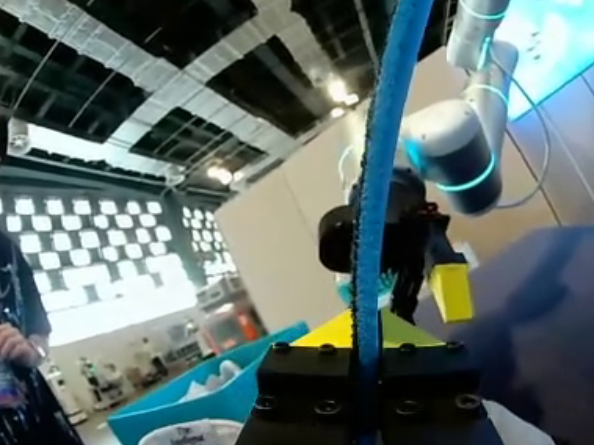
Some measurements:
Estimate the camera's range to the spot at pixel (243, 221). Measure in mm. 2788 mm
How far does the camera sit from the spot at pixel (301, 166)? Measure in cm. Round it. 252 cm
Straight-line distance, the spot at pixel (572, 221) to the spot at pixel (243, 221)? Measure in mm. 2534 mm
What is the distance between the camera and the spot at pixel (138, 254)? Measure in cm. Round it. 700 cm
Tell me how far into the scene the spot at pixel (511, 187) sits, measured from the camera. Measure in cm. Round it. 175 cm
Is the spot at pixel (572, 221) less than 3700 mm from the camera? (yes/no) yes
